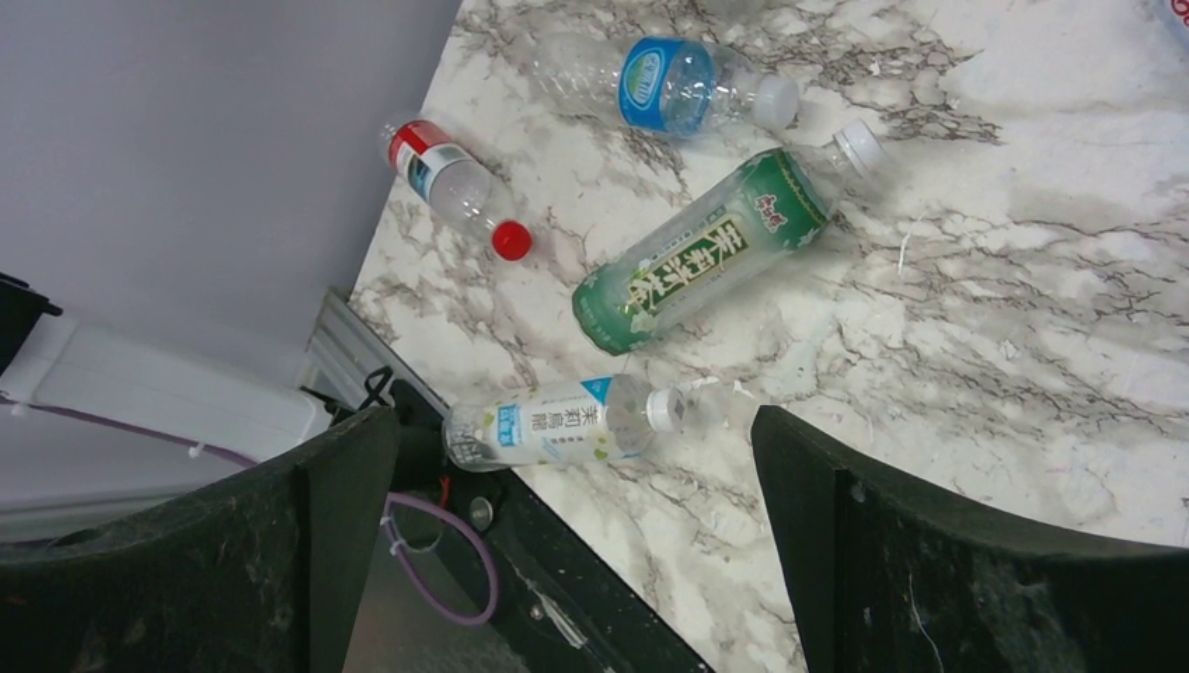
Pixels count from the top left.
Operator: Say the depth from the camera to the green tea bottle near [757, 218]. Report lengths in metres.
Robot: The green tea bottle near [757, 218] sits about 0.359 m away.
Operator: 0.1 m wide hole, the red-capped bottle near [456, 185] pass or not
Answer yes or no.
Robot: yes
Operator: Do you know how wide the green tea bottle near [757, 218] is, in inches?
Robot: Roughly 2.4 in.
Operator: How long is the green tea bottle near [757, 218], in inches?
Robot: 8.4 in, roughly.
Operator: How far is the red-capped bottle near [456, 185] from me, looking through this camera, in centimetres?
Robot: I'd say 54.6 cm.
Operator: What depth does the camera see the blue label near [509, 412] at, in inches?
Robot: 18.4 in from the camera.
